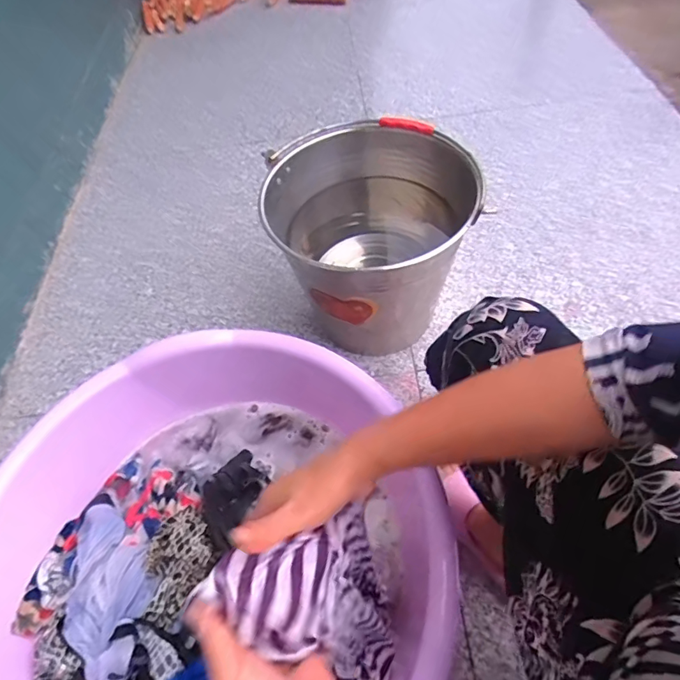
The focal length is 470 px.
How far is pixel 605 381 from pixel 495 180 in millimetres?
895

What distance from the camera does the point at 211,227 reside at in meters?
1.089

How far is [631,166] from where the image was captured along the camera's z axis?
105.7cm

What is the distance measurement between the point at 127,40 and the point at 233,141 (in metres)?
0.672

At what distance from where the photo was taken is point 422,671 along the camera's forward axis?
43.3 centimetres

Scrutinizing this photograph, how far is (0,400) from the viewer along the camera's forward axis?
34.53 inches

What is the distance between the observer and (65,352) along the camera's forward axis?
36.70 inches

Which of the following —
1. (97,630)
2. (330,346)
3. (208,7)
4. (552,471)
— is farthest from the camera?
(208,7)

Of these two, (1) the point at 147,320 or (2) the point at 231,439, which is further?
(1) the point at 147,320

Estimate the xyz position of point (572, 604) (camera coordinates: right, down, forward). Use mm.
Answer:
(192, 219, 387)

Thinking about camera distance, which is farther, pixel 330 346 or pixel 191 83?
pixel 191 83

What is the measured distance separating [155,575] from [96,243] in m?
0.805

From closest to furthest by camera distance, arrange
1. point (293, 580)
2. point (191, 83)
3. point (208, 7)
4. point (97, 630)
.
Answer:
1. point (293, 580)
2. point (97, 630)
3. point (191, 83)
4. point (208, 7)

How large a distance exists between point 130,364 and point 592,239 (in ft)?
2.956

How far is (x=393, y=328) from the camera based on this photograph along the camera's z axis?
2.737 feet

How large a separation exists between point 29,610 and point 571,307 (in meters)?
0.956

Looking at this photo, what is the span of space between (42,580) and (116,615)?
124 mm

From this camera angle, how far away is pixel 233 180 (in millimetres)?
1178

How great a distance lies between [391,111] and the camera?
1.289 meters

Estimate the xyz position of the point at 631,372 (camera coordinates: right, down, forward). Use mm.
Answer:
(180, 20, 288)

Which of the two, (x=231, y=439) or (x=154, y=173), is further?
(x=154, y=173)

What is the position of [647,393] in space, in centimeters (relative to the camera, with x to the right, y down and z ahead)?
(18.6, 3.2, 28.2)

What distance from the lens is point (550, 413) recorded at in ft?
1.025
